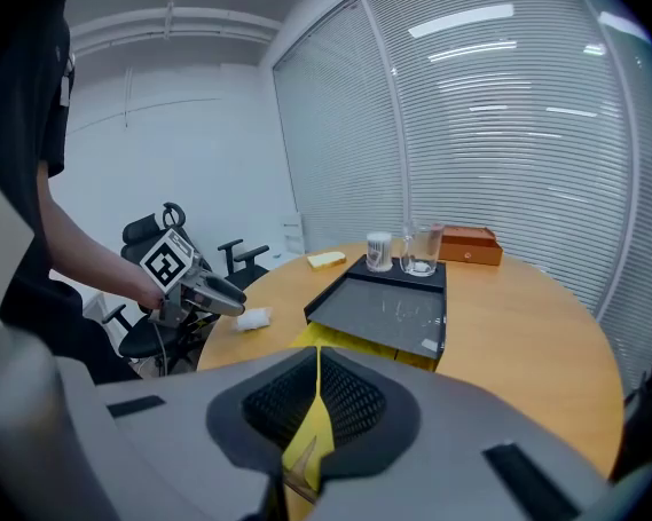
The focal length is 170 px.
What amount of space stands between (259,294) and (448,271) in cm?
57.1

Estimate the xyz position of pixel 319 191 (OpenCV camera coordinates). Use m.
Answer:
(-0.055, -0.567, 1.375)

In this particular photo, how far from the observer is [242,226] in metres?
1.587

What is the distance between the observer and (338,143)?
1.061 m

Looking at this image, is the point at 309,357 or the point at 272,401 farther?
the point at 309,357

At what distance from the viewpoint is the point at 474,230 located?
590 mm

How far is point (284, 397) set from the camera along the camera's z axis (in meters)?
0.066

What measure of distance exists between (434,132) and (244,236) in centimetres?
169.0

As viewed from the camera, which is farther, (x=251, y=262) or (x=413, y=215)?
(x=251, y=262)

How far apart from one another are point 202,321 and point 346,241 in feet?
5.083

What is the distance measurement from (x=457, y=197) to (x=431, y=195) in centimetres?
13.1

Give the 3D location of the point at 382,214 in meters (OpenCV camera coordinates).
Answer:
(0.347, -0.284, 1.032)

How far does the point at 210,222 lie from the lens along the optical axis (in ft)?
4.532

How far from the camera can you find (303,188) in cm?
150.8

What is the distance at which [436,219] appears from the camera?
800mm

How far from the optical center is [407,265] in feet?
1.056

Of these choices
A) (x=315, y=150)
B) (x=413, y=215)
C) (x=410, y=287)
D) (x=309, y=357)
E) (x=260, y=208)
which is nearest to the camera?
(x=309, y=357)
